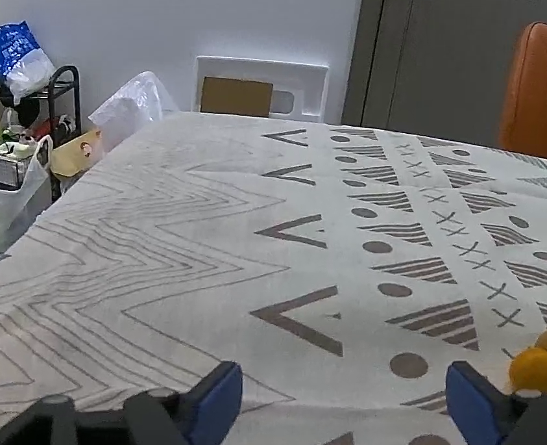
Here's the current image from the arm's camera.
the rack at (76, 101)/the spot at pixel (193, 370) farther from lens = rack at (76, 101)
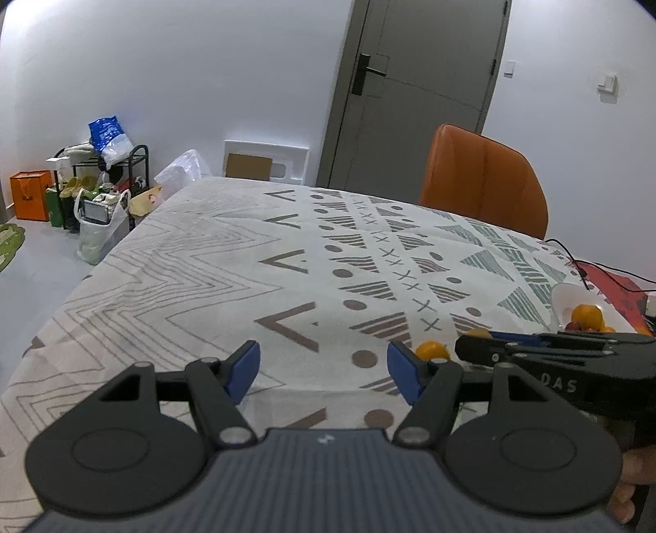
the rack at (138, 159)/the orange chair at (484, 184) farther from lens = rack
